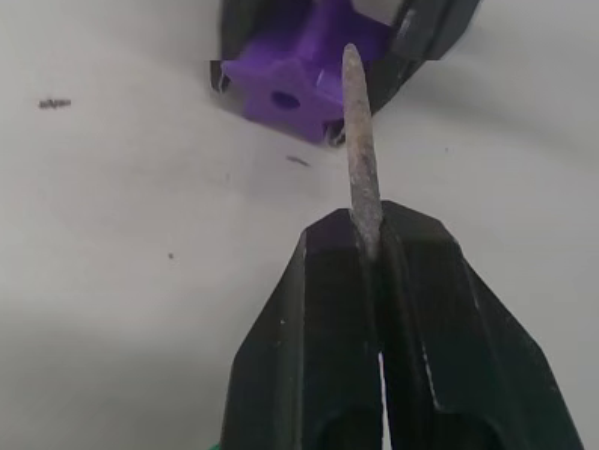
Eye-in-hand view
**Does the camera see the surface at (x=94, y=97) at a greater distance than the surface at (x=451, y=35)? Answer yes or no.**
yes

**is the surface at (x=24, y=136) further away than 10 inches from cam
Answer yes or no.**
no

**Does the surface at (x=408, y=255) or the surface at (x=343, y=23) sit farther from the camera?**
surface at (x=343, y=23)

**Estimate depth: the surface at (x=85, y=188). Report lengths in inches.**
5.6

